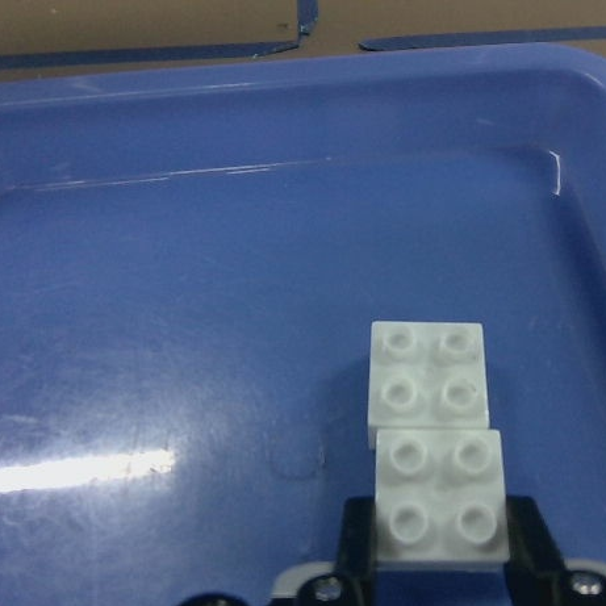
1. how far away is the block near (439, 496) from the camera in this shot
14.7 cm.
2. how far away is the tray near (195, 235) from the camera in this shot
21.7 cm.
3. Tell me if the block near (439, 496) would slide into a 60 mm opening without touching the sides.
Yep.
